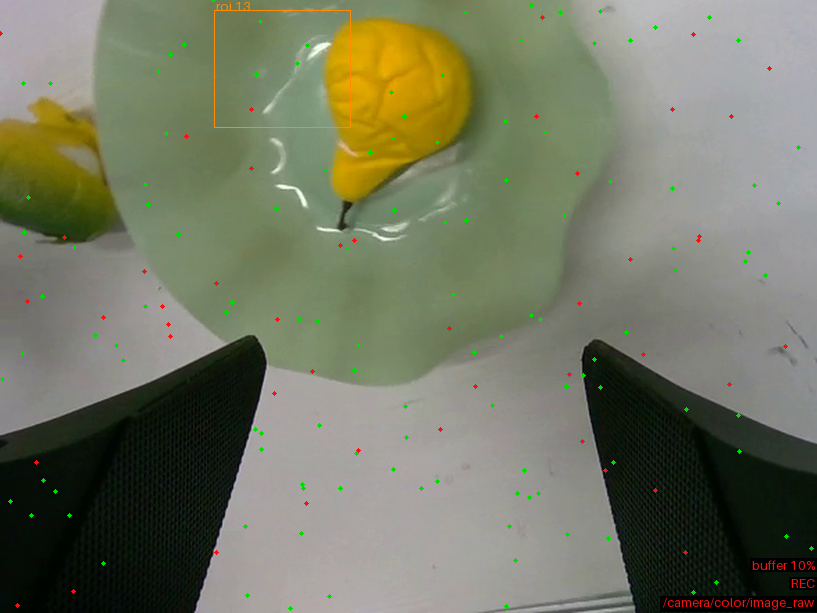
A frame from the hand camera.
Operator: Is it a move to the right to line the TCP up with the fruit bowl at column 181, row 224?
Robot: no
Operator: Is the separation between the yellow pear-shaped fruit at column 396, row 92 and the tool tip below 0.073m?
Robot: no
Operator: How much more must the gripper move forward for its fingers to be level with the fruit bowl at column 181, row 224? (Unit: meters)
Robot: about 0.107m
